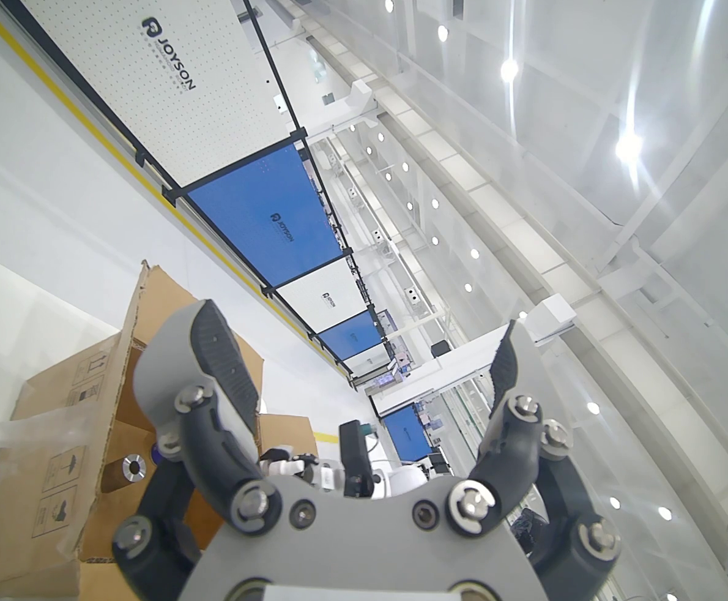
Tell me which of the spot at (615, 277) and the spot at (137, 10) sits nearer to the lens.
the spot at (137, 10)
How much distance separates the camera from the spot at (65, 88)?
approx. 153 centimetres
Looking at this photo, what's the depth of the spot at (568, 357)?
approx. 575 centimetres
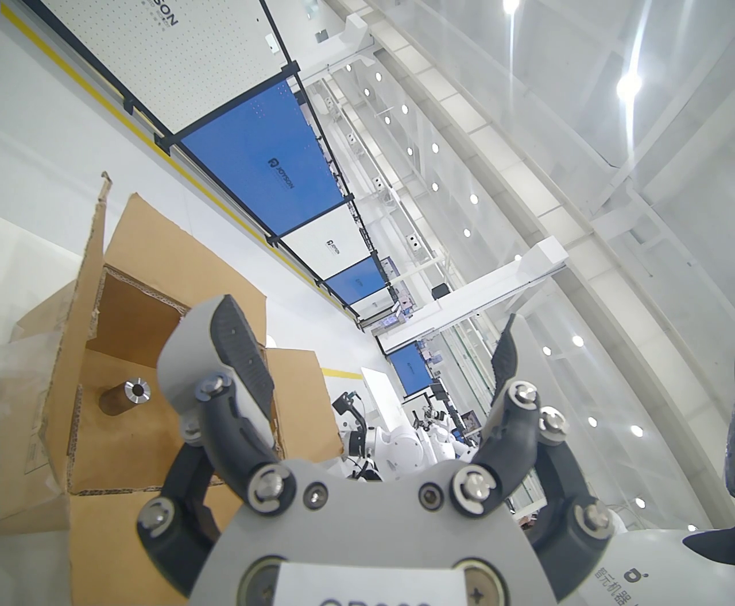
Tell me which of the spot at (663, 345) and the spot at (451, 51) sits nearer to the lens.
the spot at (663, 345)
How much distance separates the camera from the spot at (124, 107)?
approx. 168 centimetres
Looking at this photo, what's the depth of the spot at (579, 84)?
approx. 393 centimetres
